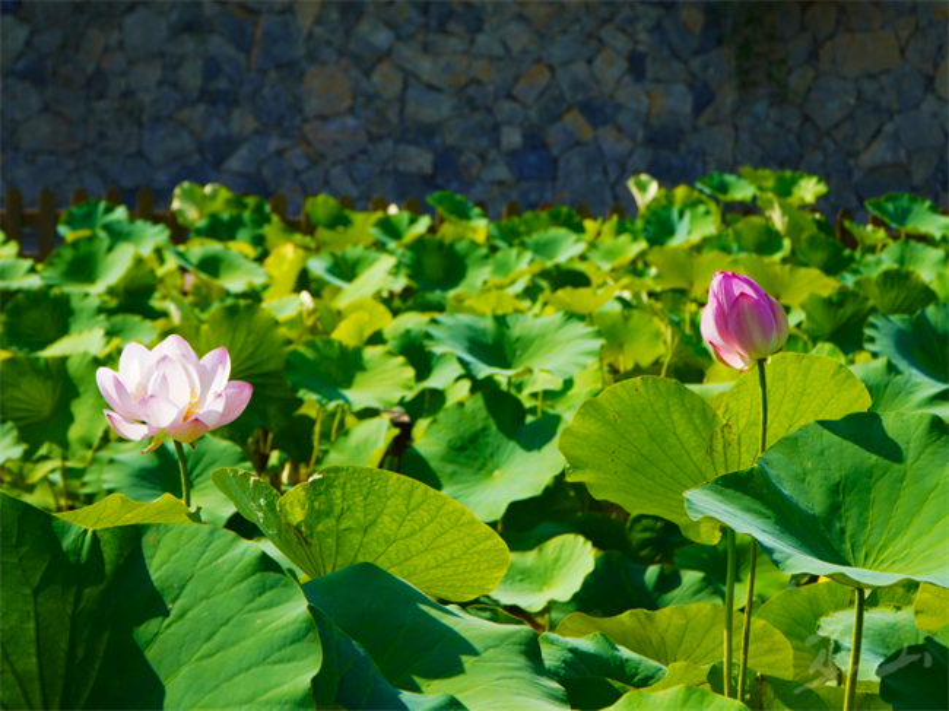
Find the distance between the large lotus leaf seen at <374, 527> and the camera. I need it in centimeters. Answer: 164.1 cm
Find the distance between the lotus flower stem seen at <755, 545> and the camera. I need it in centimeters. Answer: 174.4 cm
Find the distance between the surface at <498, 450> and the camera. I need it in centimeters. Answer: 239.4 cm
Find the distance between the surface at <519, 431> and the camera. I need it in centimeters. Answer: 240.1 cm
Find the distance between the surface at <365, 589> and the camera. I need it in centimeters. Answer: 156.0 cm
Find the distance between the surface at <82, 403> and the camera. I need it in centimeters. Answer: 247.9 cm
